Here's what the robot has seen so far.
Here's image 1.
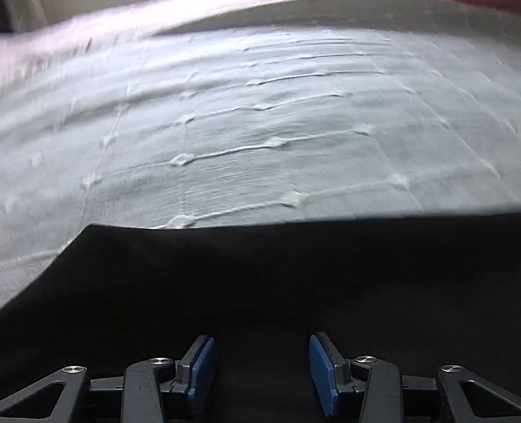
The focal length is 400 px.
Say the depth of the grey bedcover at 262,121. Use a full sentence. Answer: The camera's distance to the grey bedcover at 262,121 comes out to 33 centimeters.
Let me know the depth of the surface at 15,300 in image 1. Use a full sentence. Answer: The estimated depth of the surface at 15,300 in image 1 from the camera is 17 centimeters.
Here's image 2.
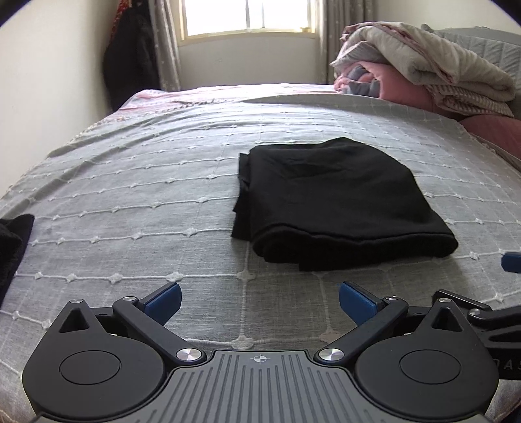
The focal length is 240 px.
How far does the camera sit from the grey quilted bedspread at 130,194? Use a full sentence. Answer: The z-distance from the camera to the grey quilted bedspread at 130,194 is 36 centimeters.
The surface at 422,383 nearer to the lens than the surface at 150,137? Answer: yes
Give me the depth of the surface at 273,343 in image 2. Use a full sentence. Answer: The distance between the lens and the surface at 273,343 in image 2 is 18 centimeters.
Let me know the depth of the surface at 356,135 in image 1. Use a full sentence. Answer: The distance from the camera to the surface at 356,135 in image 1 is 29 centimeters.
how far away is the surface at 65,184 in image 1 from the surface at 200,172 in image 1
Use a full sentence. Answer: The actual distance between the surface at 200,172 in image 1 and the surface at 65,184 in image 1 is close to 11 centimeters.
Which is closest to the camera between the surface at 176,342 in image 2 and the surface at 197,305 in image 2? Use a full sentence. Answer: Out of the surface at 176,342 in image 2 and the surface at 197,305 in image 2, closest to the camera is the surface at 176,342 in image 2.
